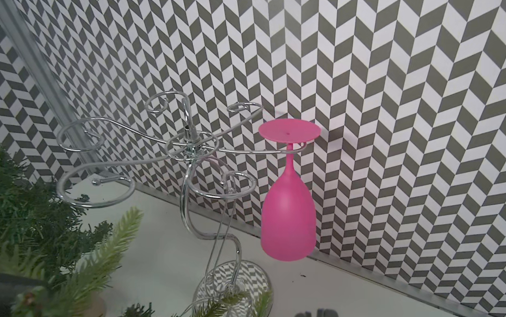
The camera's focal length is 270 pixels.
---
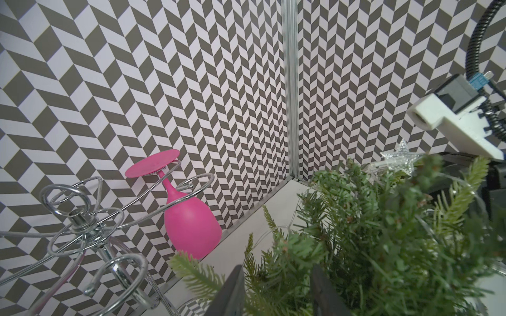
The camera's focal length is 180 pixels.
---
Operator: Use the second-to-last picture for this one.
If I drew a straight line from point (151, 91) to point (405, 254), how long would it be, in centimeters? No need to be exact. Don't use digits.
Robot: Sixty-one centimetres
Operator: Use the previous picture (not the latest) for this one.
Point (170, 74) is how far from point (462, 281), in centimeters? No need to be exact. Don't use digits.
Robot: Sixty-six centimetres
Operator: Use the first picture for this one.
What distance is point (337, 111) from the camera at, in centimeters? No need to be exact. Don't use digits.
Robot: Forty centimetres
